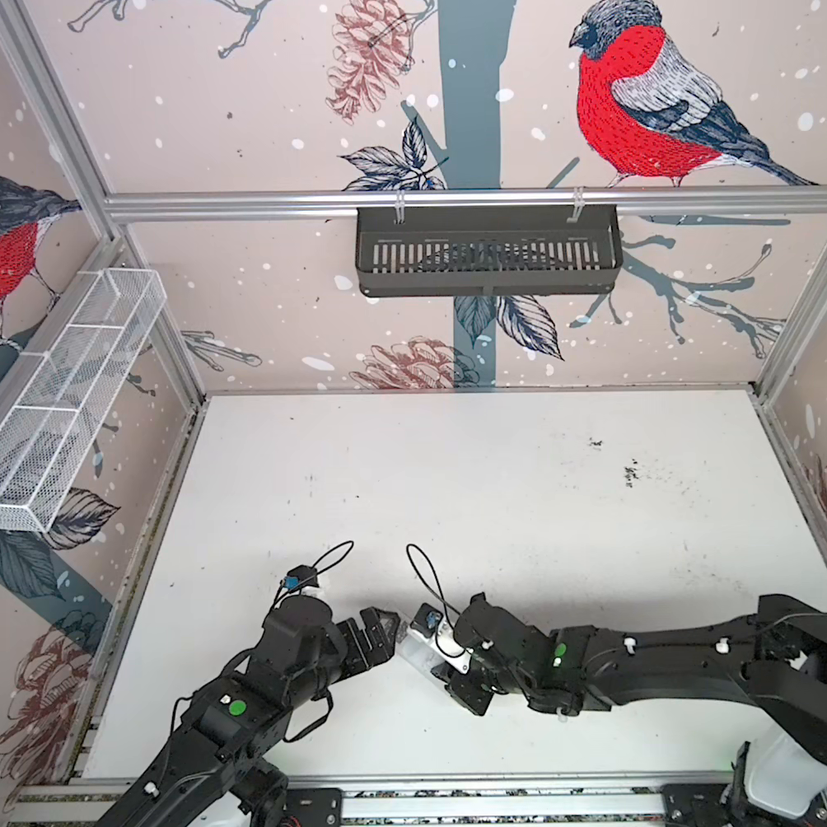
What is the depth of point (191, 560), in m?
1.01
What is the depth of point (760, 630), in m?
0.49
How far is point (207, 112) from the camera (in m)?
0.90
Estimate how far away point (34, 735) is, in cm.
81.0
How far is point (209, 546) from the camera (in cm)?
101.6
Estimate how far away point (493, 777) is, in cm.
80.1
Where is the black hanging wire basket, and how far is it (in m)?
(399, 249), 0.979 m
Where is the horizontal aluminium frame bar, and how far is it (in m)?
(754, 203), 0.944 m
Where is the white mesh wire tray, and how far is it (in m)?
(19, 478), 0.722 m
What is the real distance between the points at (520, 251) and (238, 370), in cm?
62.8
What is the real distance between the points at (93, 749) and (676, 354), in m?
1.21
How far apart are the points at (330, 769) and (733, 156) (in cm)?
107.4
